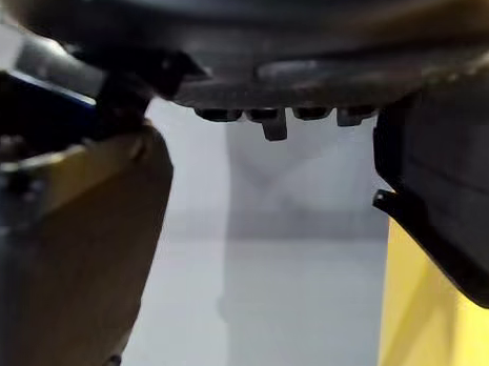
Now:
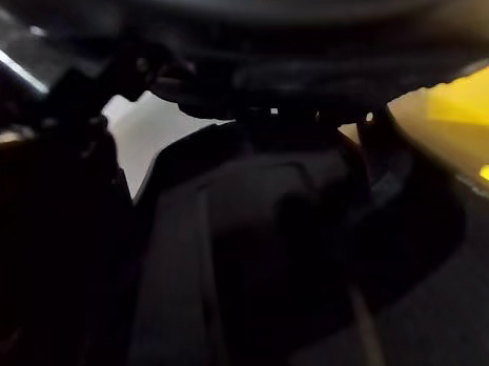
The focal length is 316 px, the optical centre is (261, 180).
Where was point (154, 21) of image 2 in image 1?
on the gripper
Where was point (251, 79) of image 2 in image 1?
on the gripper
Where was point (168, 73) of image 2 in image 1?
on the gripper
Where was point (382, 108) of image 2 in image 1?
on the gripper
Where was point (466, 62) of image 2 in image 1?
on the gripper
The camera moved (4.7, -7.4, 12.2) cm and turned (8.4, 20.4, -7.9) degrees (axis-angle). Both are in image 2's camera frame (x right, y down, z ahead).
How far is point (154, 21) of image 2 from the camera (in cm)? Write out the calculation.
Match in image 1: it moves with the camera, so can't triangulate
Estimated depth ≈ 5.1 cm
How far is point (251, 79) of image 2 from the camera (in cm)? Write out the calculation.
Match in image 1: it moves with the camera, so can't triangulate
Estimated depth ≈ 6.3 cm
